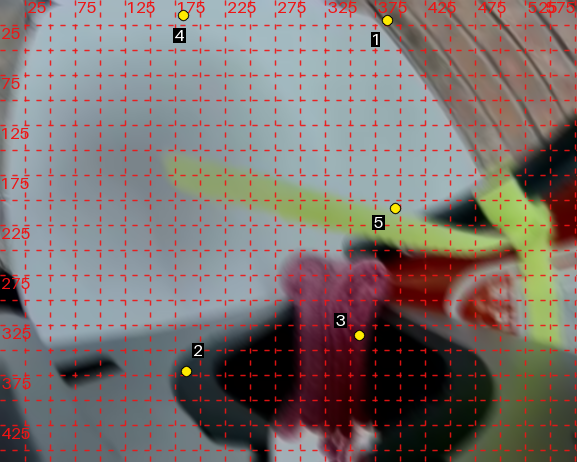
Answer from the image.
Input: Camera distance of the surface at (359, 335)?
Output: 7.2 centimeters
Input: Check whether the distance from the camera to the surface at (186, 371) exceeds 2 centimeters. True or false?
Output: true
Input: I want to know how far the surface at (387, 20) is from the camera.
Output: 32.8 centimeters
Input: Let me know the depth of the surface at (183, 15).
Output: 18.8 centimeters
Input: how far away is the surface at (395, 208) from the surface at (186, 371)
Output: 23.0 centimeters
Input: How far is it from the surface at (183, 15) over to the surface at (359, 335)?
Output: 33.8 centimeters
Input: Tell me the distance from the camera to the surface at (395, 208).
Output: 22.4 centimeters
